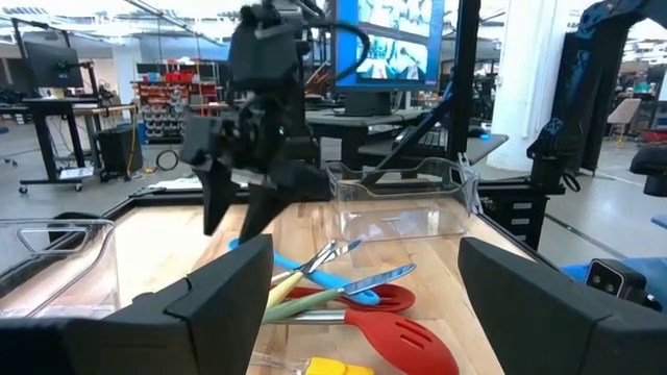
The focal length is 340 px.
Q1. how far is the yellow handle at column 283, row 288 off the gripper centerline, left or right?
A1. 7.2 centimeters left

Q2. Give the depth of the yellow handle at column 283, row 288 relative to the camera.
A2. 39.4 centimeters

Q3. How far vertically does the yellow handle at column 283, row 288 sit from the gripper's forward line, in the gripper's own frame?
A3. 18.5 centimeters down

